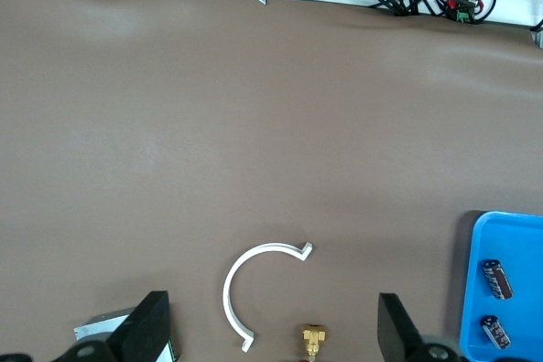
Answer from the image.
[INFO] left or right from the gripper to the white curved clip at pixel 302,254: right
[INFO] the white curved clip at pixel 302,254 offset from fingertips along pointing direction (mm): 395
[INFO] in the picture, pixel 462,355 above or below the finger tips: below
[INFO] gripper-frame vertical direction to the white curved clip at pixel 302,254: down
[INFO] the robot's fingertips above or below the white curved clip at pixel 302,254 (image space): below
